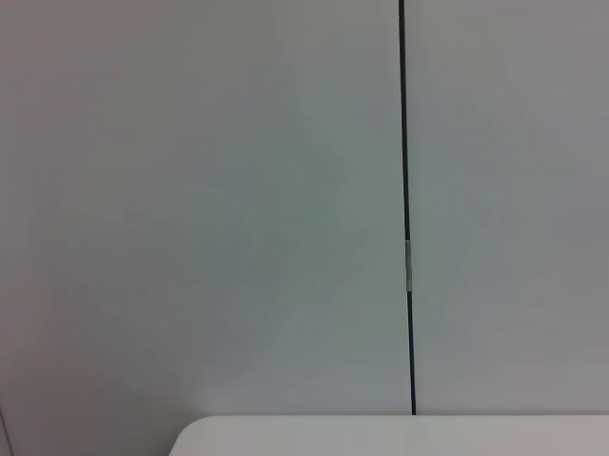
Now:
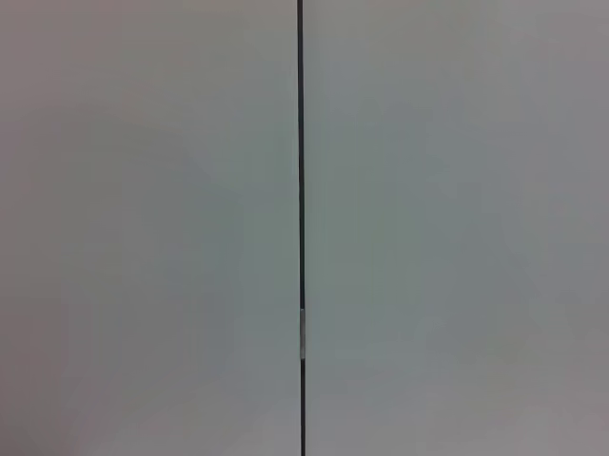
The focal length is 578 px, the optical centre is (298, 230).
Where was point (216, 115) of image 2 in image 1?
[313, 43]
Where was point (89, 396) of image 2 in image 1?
[202, 334]
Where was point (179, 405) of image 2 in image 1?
[287, 340]
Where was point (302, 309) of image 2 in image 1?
[407, 240]
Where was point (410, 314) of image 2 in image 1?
[522, 241]
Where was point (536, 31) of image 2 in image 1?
out of view
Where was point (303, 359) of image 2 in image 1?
[409, 291]
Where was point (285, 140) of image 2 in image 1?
[386, 64]
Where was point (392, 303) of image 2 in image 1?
[503, 230]
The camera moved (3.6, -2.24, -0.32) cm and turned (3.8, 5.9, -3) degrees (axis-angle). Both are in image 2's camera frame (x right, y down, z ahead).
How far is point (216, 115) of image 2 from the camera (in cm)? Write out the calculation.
Same point in image 1: (313, 43)
Lens distortion: small
Corrected for the turn = (313, 43) rotated by (-3.8, -5.9, 3) degrees = (262, 84)
Shift in x = 262 - 216 = 46 px
Pixels from centre = 262 - 298 = -36 px
Depth = (focal length × move right - pixels from centre × move ahead) / shift = (578 × 3.6 - (-36) × (-0.32)) / 46 = (2080.8 - 11.52) / 46 = 2069.28 / 46 = 45.0 cm
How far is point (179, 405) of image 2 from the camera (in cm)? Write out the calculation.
Same point in image 1: (287, 340)
Lens distortion: small
Corrected for the turn = (287, 340) rotated by (-3.8, -5.9, 3) degrees = (220, 379)
Shift in x = 220 - 179 = 41 px
Pixels from centre = 220 - 298 = -78 px
Depth = (focal length × move right - pixels from centre × move ahead) / shift = (578 × 3.6 - (-78) × (-0.32)) / 41 = (2080.8 - 24.96) / 41 = 2055.84 / 41 = 50.1 cm
